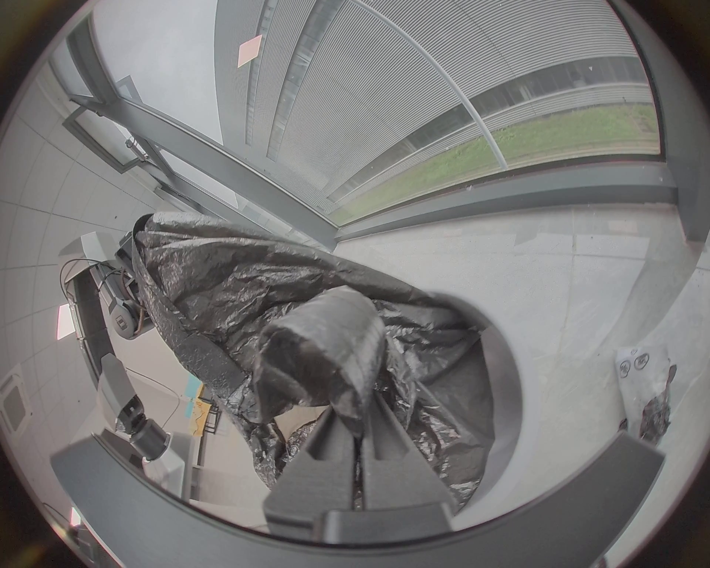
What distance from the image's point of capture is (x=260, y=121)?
0.527 m

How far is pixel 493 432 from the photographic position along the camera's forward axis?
20.3cm
